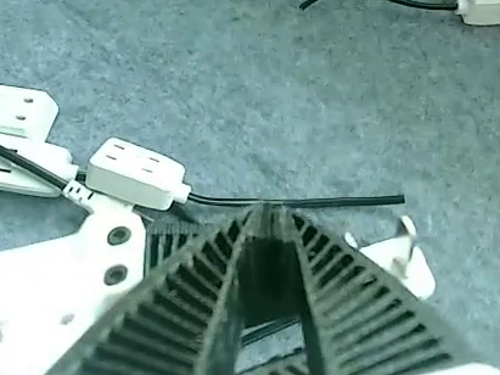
**Could you tell me whether the outlet sockets would fit into a gap 20 millimeters wide?**
No.

**Roughly how long would you say the outlet sockets is, in millimeters?**
Somewhere around 55 millimeters.

**Tell me the distance between the camera and the outlet sockets. Use millimeters.**
Somewhere near 292 millimeters.

